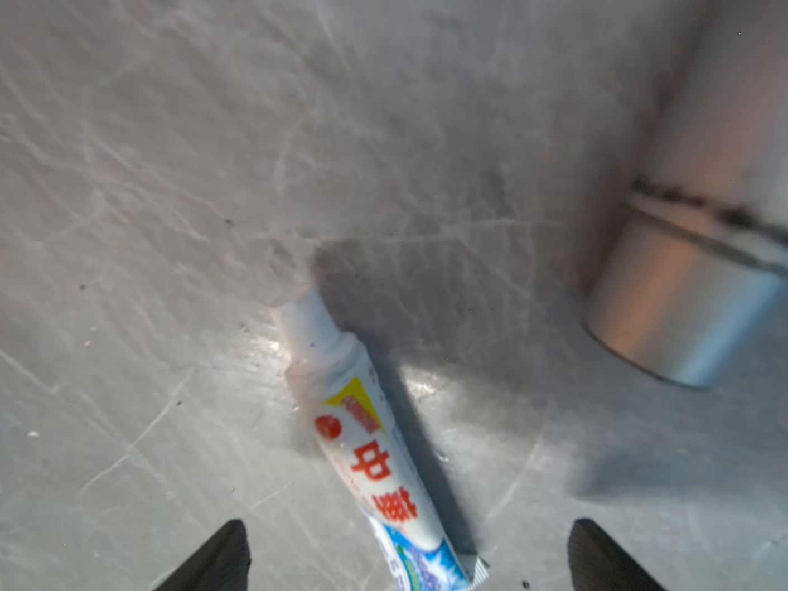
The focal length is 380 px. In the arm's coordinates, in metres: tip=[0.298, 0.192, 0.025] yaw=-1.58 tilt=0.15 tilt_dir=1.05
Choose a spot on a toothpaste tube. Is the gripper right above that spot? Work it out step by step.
Toothpaste tube: at (377, 458)
Going straight down, the gripper lands at: (411, 533)
Error right in the image: about -0.008 m
Error up in the image: about 0.023 m
Image right, in the arm's axes = (cos(yaw), sin(yaw)) = (cos(-1.58), sin(-1.58)) = (-0.009, -1.000)
Image up, in the arm's axes = (-sin(yaw), cos(yaw)) = (1.000, -0.009)
Move = error right * image right + error up * image up = -0.008 * (-0.009, -1.000) + 0.023 * (1.000, -0.009) = (0.023, 0.008) m
New position = tip + move = (0.298, 0.192) + (0.023, 0.008) = (0.321, 0.200) m
Distance to move = sqrt(0.023^2 + 0.008^2) = 0.024 m
Lined up (within 0.02 m)? 0.024 >= 0.02, so no
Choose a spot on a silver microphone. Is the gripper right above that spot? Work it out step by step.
Silver microphone: at (724, 232)
Going straight down, the gripper lands at: (411, 533)
Error right in the image: about 0.044 m
Error up in the image: about 0.074 m
Image right, in the arm's axes = (cos(yaw), sin(yaw)) = (cos(-1.58), sin(-1.58)) = (-0.009, -1.000)
Image up, in the arm's axes = (-sin(yaw), cos(yaw)) = (1.000, -0.009)
Move = error right * image right + error up * image up = 0.044 * (-0.009, -1.000) + 0.074 * (1.000, -0.009) = (0.074, -0.045) m
New position = tip + move = (0.298, 0.192) + (0.074, -0.045) = (0.372, 0.147) m
Distance to move = sqrt(0.074^2 + (-0.045)^2) = 0.087 m
Lined up (within 0.02 m)? 0.087 >= 0.02, so no
